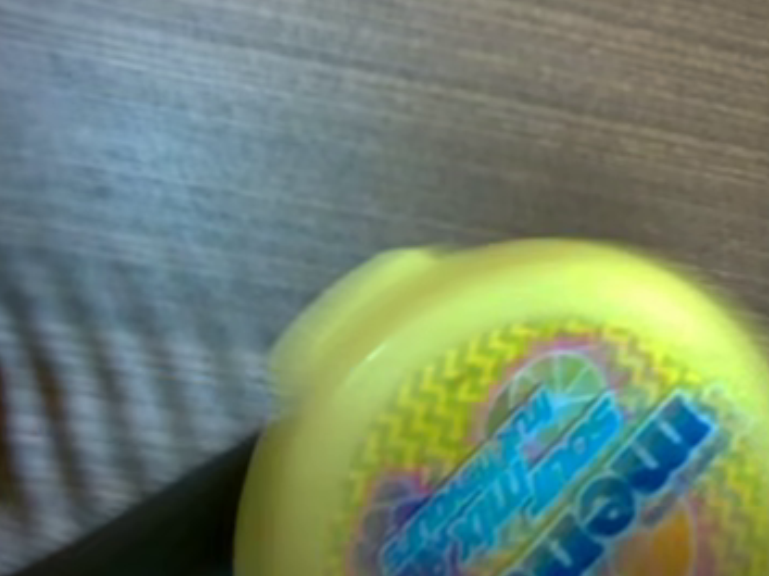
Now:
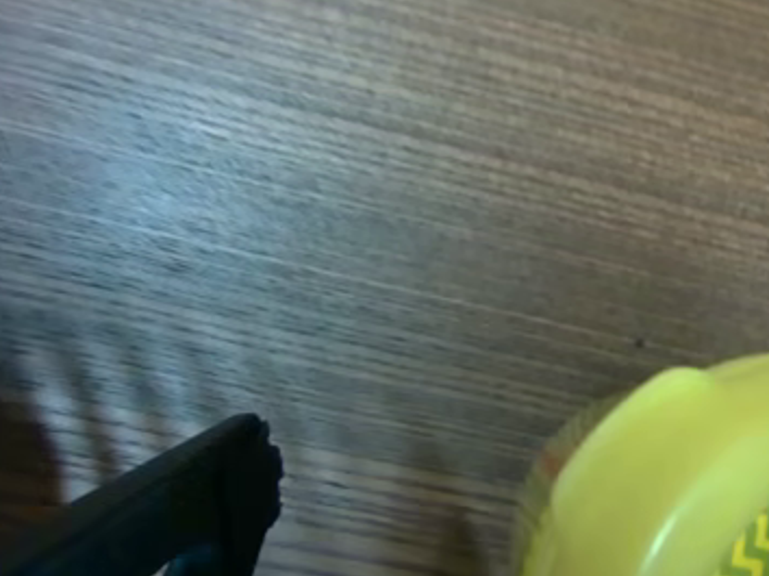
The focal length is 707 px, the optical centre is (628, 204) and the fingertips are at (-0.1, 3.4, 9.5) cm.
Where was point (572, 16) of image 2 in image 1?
out of view
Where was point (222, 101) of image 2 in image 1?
[136, 37]
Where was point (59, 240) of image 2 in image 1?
out of view
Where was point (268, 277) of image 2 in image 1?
[188, 198]
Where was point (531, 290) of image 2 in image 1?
[439, 199]
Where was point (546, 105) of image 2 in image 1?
[449, 27]
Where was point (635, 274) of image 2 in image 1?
[538, 181]
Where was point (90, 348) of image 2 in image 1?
[21, 270]
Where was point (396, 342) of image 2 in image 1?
[312, 252]
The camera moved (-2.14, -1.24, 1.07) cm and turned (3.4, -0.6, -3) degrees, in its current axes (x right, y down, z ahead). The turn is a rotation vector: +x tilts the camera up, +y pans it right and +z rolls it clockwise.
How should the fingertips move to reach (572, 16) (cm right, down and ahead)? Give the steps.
Match in image 1: out of view, so can't triangulate
Depth by eye ~ 18.0 cm
Right of the camera = (x - centre x) * depth / focal length = (572 - 628) * 18.0 / 707 = -1.4 cm
Down from the camera = (y - centre y) * depth / focal length = (16 - 204) * 18.0 / 707 = -4.8 cm
Offset = (right, down, depth) - fingertips = (-1.4, -4.8, 18.0) - (-0.1, 3.4, 9.5) = (-1.3, -8.2, 8.5) cm
Would the fingertips close on that exact spot? no
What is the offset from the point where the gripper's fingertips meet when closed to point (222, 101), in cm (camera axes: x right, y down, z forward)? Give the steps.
Match in image 1: (136, 37)
Lens distortion: small
Without the rotation = (136, 37) rotated by (-3.4, 0.6, 3) degrees = (161, 57)
Parallax in x = 161 - 222 = -61 px
Pixels from centre = 161 - 628 = -467 px
Depth = (focal length * move right - pixels from centre * move ahead) / parallax = (707 * (-2.14) - (-467) * 1.07) / (-61) = (-1512.98 - (-499.69)) / (-61) = -1013.29 / (-61) = 16.6 cm
Right of the camera = (x - centre x) * depth / focal length = (222 - 628) * 16.6 / 707 = -9.5 cm
Down from the camera = (y - centre y) * depth / focal length = (101 - 204) * 16.6 / 707 = -2.4 cm
Offset = (right, down, depth) - fingertips = (-9.5, -2.4, 16.6) - (-0.1, 3.4, 9.5) = (-9.4, -5.8, 7.1) cm
Would the fingertips close on that exact spot? no
